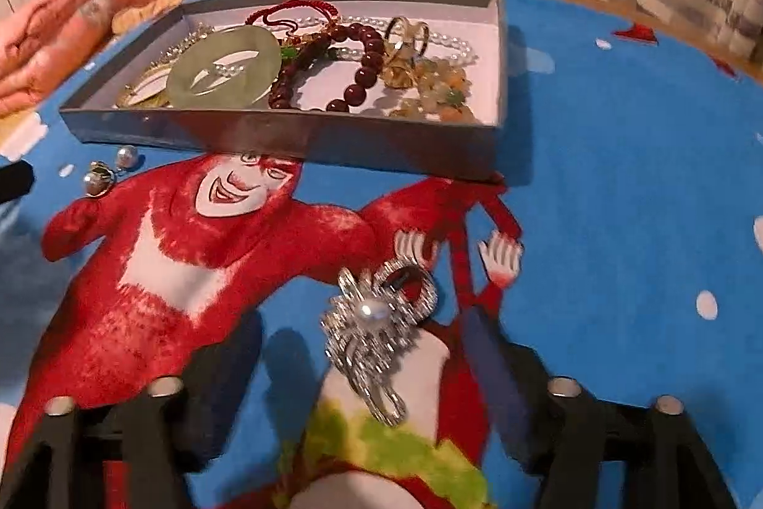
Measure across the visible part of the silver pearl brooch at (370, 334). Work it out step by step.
True size ≈ 3.2 cm
Endpoints: (321, 322), (413, 346)
Size in pixels = √((413 - 321)² + (346 - 322)²) = 95 px
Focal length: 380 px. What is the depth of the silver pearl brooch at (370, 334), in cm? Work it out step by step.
Depth = focal length · true size / size in pixels = 380 · 3.2 / 95 = 12.8 cm
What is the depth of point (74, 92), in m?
0.218
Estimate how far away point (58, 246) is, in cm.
16.8
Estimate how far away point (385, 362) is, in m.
0.117
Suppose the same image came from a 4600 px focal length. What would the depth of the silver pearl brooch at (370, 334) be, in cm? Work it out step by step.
Depth = focal length · true size / size in pixels = 4600 · 3.2 / 95 = 154.9 cm
